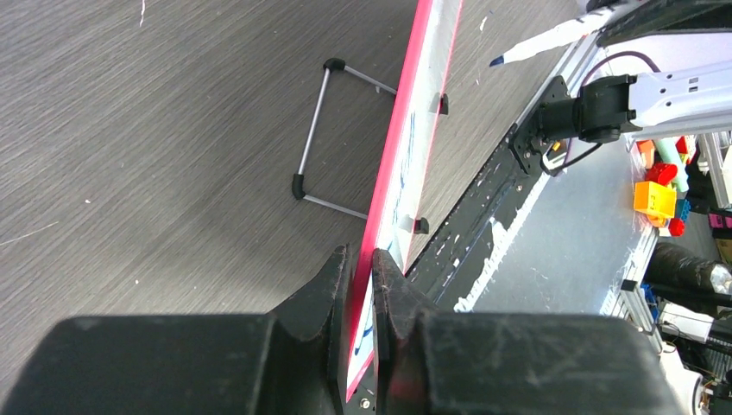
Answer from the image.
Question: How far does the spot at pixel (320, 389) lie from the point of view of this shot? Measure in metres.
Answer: 0.067 metres

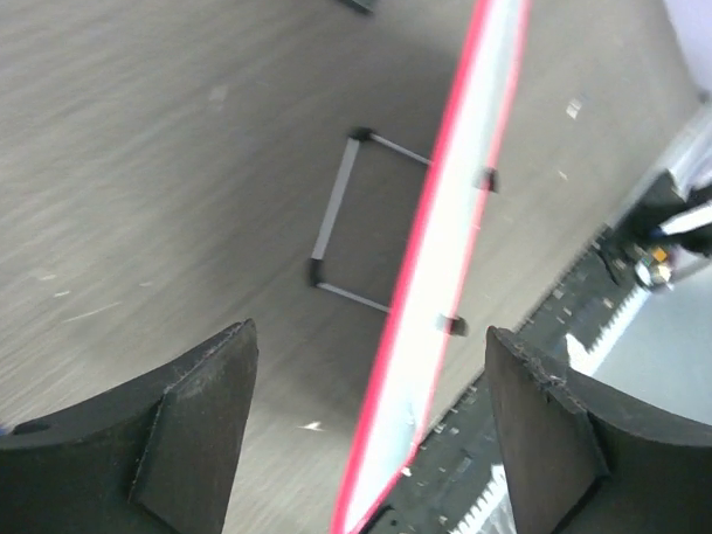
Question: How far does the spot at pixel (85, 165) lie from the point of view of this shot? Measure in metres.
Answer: 0.373 metres

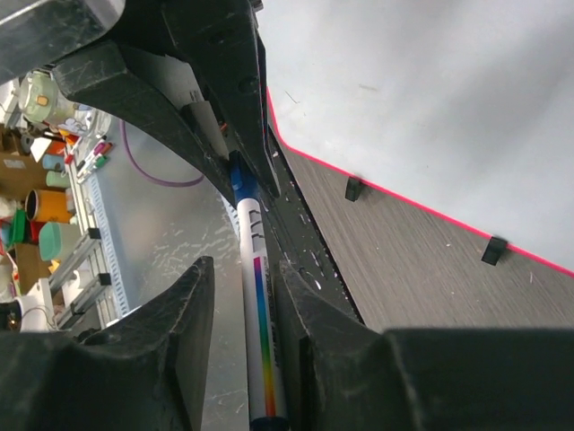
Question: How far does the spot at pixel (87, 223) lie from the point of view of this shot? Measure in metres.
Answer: 0.908 metres

